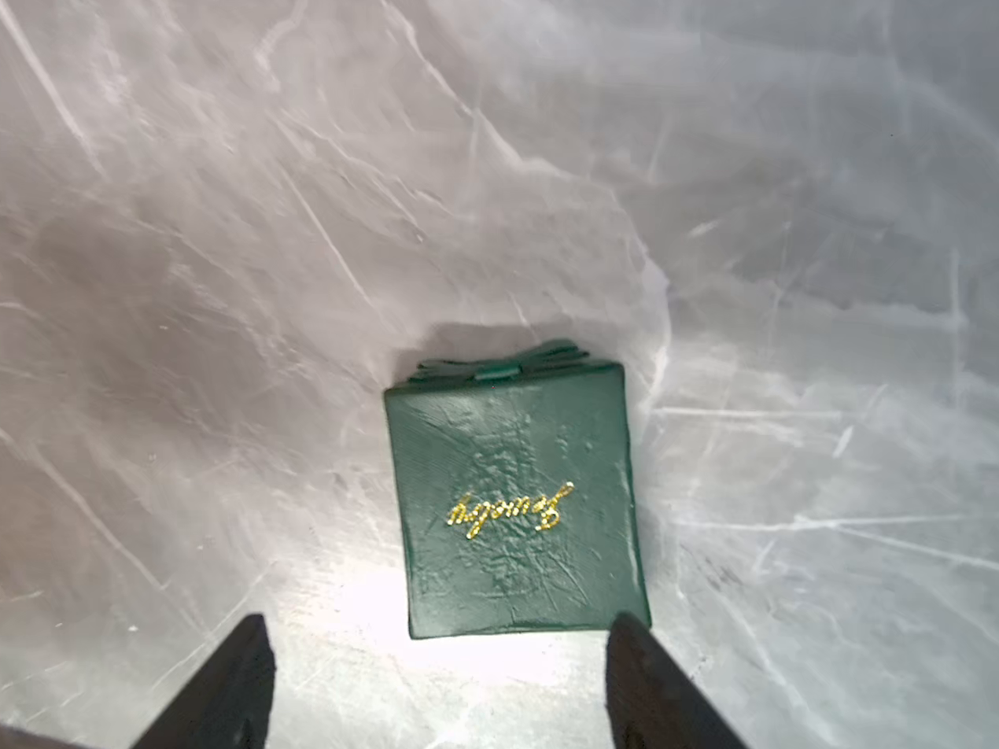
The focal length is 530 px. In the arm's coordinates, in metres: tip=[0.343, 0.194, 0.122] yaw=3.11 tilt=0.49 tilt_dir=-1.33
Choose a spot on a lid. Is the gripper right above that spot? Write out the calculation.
Lid: at (515, 511)
Going straight down, the gripper lands at: (479, 494)
Offset right in the picture ~ 0.013 m
Offset up in the picture ~ -0.005 m
Picture right, in the arm's axes = (cos(yaw), sin(yaw)) = (cos(3.11), sin(3.11)) = (-1.000, 0.032)
Picture up, in the arm's axes = (-sin(yaw), cos(yaw)) = (-0.032, -1.000)
Move = offset right * picture right + offset up * picture up = 0.013 * (-1.000, 0.032) + (-0.005) * (-0.032, -1.000) = (-0.013, 0.005) m
Goal = tip + move = (0.343, 0.194) + (-0.013, 0.005) = (0.330, 0.199) m
Length of the move = sqrt((-0.013)**2 + 0.005**2) = 0.014 m
Lined up (within 0.02 m)? 0.014 < 0.02, so yes
